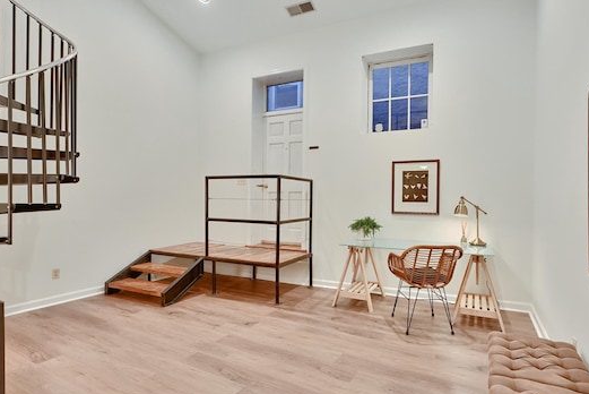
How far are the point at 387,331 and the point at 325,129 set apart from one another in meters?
2.56

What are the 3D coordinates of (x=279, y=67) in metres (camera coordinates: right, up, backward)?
(-0.20, 1.80, -4.84)

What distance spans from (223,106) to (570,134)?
435cm

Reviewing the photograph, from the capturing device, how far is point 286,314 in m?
3.53

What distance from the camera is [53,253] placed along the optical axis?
3857 mm

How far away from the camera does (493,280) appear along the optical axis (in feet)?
12.0

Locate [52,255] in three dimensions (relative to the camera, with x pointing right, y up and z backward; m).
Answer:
(-2.62, -0.63, -3.85)

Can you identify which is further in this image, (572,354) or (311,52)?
(311,52)

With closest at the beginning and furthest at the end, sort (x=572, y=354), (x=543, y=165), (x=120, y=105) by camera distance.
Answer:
(x=572, y=354) → (x=543, y=165) → (x=120, y=105)

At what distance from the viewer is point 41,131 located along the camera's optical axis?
8.97ft

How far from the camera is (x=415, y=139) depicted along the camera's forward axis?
13.2 ft

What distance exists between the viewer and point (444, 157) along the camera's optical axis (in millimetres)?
3864

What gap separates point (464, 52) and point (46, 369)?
469cm

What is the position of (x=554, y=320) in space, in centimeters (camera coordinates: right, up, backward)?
(190, -90, -249)

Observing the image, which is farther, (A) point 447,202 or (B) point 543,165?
(A) point 447,202

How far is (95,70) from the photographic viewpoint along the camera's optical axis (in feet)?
13.6

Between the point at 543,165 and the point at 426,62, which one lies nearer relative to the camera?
the point at 543,165

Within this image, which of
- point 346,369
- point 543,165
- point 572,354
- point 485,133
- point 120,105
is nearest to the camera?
point 572,354

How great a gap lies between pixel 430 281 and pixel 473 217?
44.4 inches

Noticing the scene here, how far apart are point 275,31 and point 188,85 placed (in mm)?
1597

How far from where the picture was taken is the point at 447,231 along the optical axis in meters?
3.83

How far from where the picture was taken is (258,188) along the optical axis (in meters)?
5.12

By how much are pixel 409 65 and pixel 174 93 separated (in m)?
3.31
